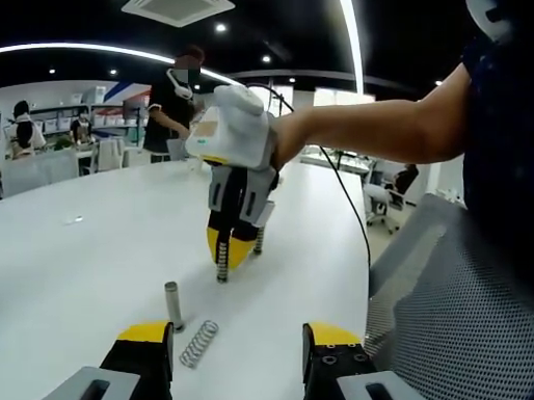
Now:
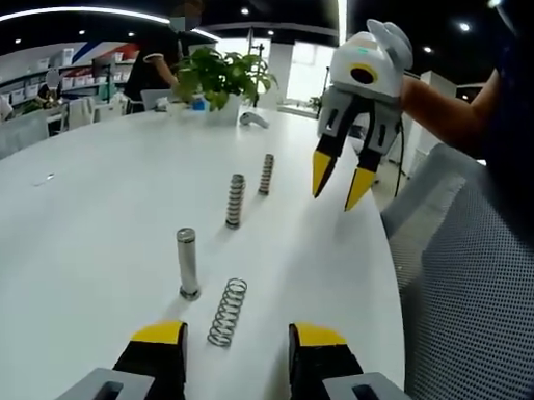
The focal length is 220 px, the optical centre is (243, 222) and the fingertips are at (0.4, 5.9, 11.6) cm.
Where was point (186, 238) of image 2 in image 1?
[171, 288]
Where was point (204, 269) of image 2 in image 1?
[189, 312]
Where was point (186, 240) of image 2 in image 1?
[171, 290]
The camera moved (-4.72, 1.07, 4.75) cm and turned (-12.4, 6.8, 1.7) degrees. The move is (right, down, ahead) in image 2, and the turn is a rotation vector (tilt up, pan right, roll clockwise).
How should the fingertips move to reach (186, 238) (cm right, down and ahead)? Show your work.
Same point in image 1: (171, 288)
Lens distortion: too large to triangulate
Depth by eye ≈ 12.5 cm
Right of the camera = (x − centre x) × depth / focal length = (186 − 243) × 12.5 / 220 = -3.2 cm
Down from the camera = (y − centre y) × depth / focal length = (238 − 222) × 12.5 / 220 = 0.9 cm
From the fingertips = (right, down, depth) − fingertips = (-3.2, 0.9, 12.5) − (0.4, 5.9, 11.6) = (-3.6, -5.0, 0.9) cm
Between the fingers? no
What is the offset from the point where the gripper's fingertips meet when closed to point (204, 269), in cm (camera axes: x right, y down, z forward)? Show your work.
Same point in image 1: (189, 312)
Lens distortion: too large to triangulate
Depth by eye ≈ 18.2 cm
Right of the camera = (x − centre x) × depth / focal length = (204 − 243) × 18.2 / 220 = -3.2 cm
Down from the camera = (y − centre y) × depth / focal length = (269 − 222) × 18.2 / 220 = 3.9 cm
From the fingertips = (right, down, depth) − fingertips = (-3.2, 3.9, 18.2) − (0.4, 5.9, 11.6) = (-3.6, -2.0, 6.6) cm
Between the fingers? no
